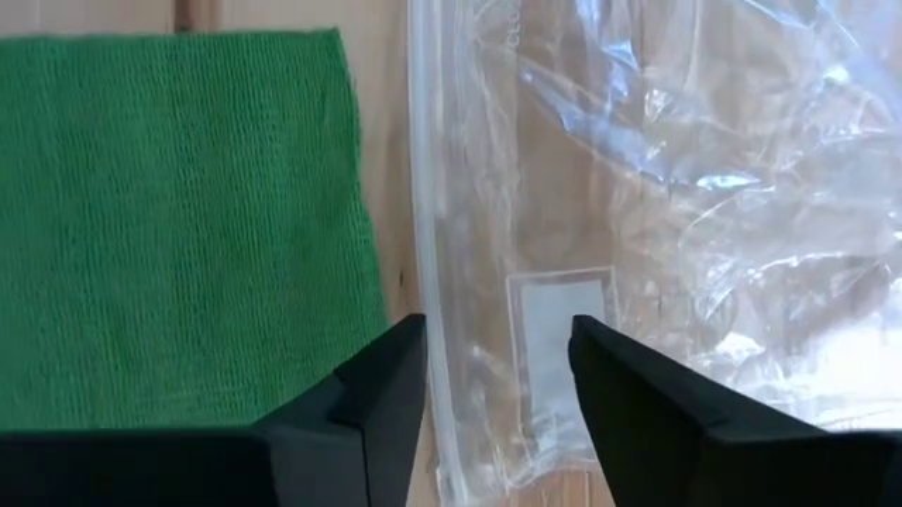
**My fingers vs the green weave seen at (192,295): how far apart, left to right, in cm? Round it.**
Left by 8 cm.

